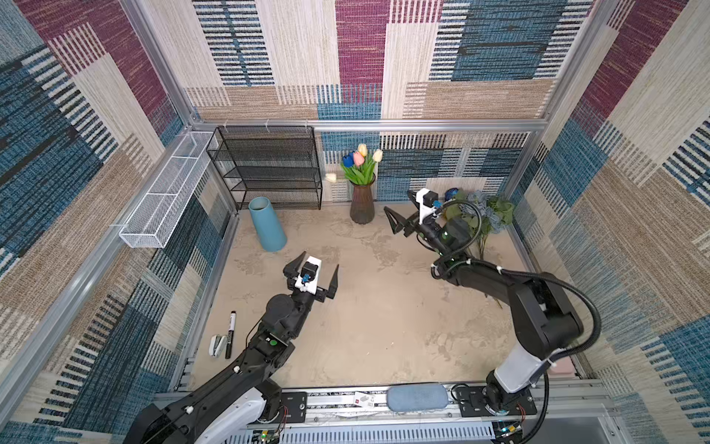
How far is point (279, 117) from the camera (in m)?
0.958
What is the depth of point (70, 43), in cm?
55.9
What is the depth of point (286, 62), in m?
0.823
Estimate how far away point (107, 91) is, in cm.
64.2
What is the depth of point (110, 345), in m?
0.639
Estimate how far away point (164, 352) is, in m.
0.810
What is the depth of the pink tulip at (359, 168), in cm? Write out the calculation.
Physical size ≈ 11.6 cm
Opposite edges: (359, 152), (359, 184)
Size in pixels = 184 - 152 = 32 px
Focal length ≈ 280 px
Distance from the camera = focal length · physical size / size in pixels = 280 · 11.6 / 32 = 101.5 cm
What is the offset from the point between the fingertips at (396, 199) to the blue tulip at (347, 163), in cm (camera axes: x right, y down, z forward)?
-14.7, -13.9, 14.5
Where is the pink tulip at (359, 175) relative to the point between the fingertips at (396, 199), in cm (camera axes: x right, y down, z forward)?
-10.7, -10.5, 18.0
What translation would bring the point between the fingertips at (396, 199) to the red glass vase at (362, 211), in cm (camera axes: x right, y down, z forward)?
-9.5, 1.4, 32.4
